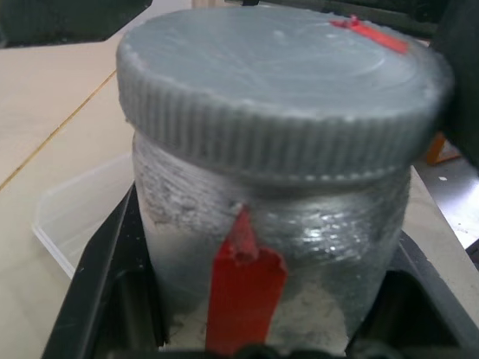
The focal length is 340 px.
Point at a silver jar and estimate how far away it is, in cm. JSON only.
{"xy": [271, 110], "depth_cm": 4.8}
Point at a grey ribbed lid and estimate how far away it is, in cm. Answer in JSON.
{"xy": [229, 108], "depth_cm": 4.9}
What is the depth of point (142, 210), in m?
0.06
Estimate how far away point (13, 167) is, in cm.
31.0
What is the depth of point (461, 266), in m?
0.22
